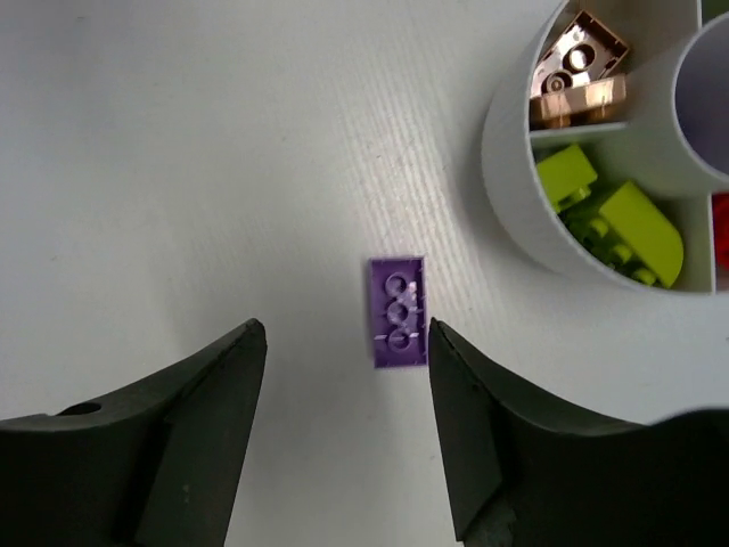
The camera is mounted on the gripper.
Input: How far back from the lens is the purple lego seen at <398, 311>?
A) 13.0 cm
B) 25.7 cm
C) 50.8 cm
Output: B
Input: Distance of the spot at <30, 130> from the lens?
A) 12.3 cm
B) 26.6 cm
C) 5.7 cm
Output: B
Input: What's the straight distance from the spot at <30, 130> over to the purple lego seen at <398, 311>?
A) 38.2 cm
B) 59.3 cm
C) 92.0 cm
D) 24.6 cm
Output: D
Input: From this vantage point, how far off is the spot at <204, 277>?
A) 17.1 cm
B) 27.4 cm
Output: B
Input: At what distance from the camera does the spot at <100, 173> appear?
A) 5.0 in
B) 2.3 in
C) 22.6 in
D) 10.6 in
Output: D
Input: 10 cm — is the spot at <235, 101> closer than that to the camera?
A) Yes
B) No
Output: B
